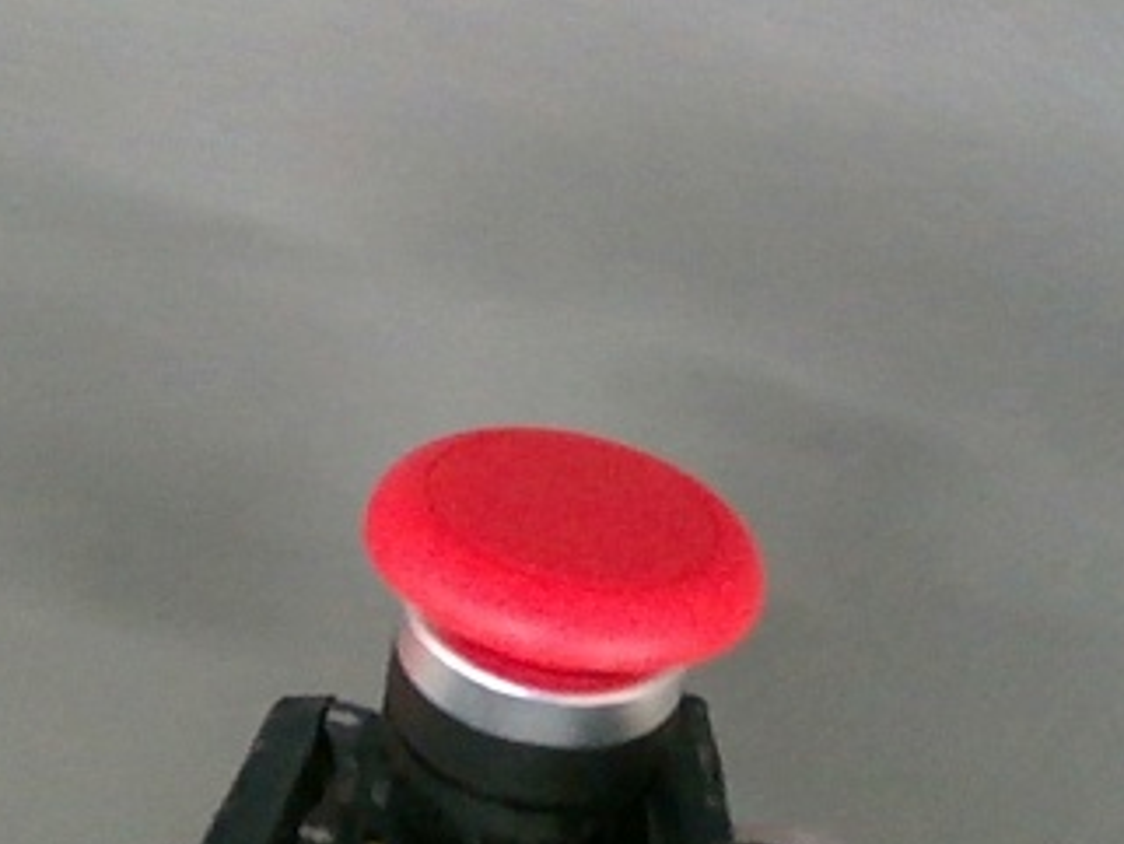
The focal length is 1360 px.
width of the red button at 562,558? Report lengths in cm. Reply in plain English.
The real-world width of the red button at 562,558 is close to 4.0 centimeters.
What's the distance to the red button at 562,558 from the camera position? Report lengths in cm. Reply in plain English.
The range from the camera to the red button at 562,558 is 13.2 centimeters.
